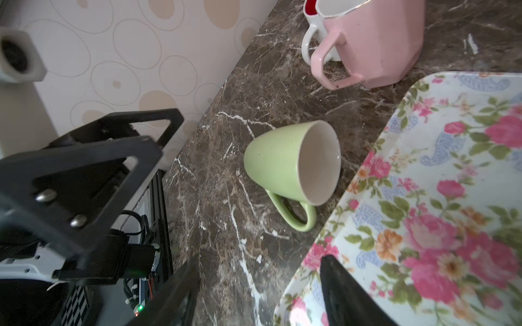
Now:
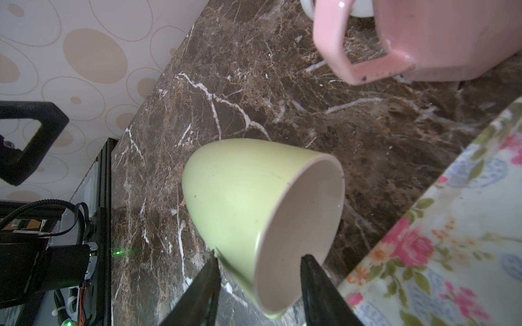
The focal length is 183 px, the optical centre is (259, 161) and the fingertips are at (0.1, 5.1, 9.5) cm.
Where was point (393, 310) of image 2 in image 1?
[375, 202]
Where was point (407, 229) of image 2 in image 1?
[374, 157]
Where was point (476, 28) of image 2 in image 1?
[379, 60]
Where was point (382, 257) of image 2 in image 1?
[364, 175]
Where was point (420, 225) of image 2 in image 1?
[382, 155]
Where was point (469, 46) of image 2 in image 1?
[382, 67]
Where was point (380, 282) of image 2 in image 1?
[367, 192]
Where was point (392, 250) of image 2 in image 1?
[369, 171]
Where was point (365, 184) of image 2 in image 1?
[353, 146]
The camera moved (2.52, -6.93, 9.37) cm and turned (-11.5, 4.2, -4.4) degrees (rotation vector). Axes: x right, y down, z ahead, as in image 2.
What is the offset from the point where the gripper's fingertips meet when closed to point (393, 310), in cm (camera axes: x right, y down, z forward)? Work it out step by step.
Same point in image 1: (375, 202)
Lens distortion: small
With the camera's turn undone = (375, 202) rotated by (11.5, -4.2, 4.4) degrees = (352, 171)
Shift in y = 171 - 310 = -139 px
Pixels from centre = 171 - 161 = 10 px
Depth = (focal length × move down - pixels from centre × move ahead) / shift = (183 × (-6.93) - 10 × 9.37) / (-139) = (-1268.19 - 93.7) / (-139) = -1361.89 / (-139) = 9.8 cm
Right of the camera ≈ 7.2 cm
Down from the camera ≈ 7.5 cm
From the fingertips = (right, down, depth) - fingertips = (7.2, 7.5, 9.8) - (0.1, 5.1, 9.5) = (7.1, 2.4, 0.3) cm
Is that point where the fingertips would close? no
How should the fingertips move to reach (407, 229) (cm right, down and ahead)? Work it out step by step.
Same point in image 1: (374, 157)
Lens distortion: small
With the camera's turn undone = (374, 157) rotated by (11.5, -4.2, 4.4) degrees = (359, 129)
Shift in y = 129 - 229 = -100 px
Pixels from centre = 129 - 161 = -32 px
Depth = (focal length × move down - pixels from centre × move ahead) / shift = (183 × (-6.93) - (-32) × 9.37) / (-100) = (-1268.19 - (-299.84)) / (-100) = -968.35 / (-100) = 9.7 cm
Right of the camera ≈ 7.9 cm
Down from the camera ≈ 3.4 cm
From the fingertips = (right, down, depth) - fingertips = (7.9, 3.4, 9.7) - (0.1, 5.1, 9.5) = (7.8, -1.7, 0.2) cm
Is that point where the fingertips would close? no
